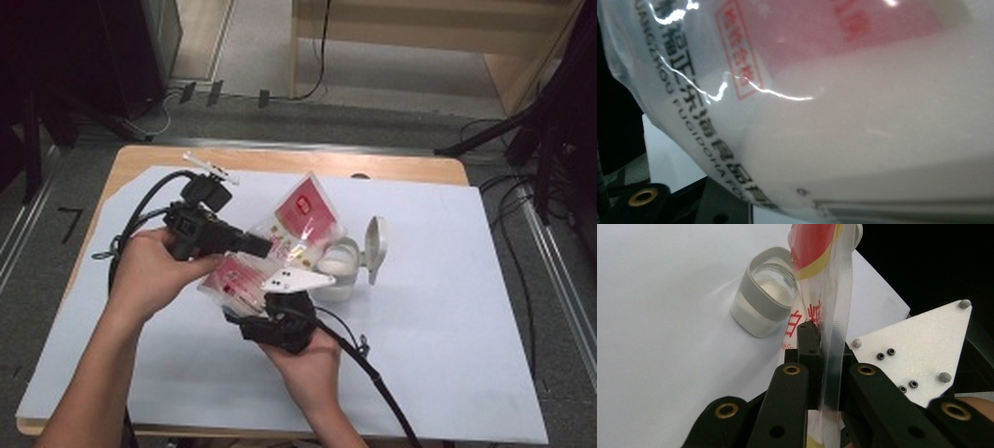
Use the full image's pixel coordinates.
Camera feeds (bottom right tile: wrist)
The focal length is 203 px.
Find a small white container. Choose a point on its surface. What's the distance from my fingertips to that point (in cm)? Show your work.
Where the fingertips would meet: pixel (813, 348), depth ~ 11.2 cm
Small white container: pixel (765, 298), depth ~ 21.6 cm
Ahead = object depth - fingertip depth = 21.6 - 11.2 = 10.4 cm
Right of the fingertips ~ -4.1 cm
Down from the fingertips ~ -4.6 cm
Distance = sqrt(ahead**2 + right**2 + down**2) = sqrt(10.4**2 + (-4.1)**2 + (-4.6)**2) = 12.1 cm
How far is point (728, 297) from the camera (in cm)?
30.3
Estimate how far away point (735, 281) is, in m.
0.318
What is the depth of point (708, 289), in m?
0.294
